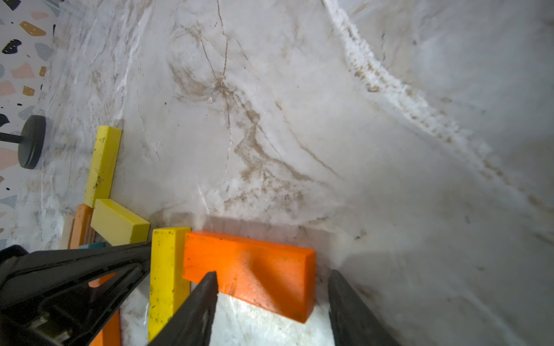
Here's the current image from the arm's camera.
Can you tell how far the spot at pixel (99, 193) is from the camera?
~8.7 inches.
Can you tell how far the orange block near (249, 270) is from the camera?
~4.2 inches.
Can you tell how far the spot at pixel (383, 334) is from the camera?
~2.4 inches.
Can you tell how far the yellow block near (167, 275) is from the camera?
~5.4 inches.
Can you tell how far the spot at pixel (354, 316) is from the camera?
~2.7 inches.
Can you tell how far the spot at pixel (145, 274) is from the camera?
~6.2 inches.
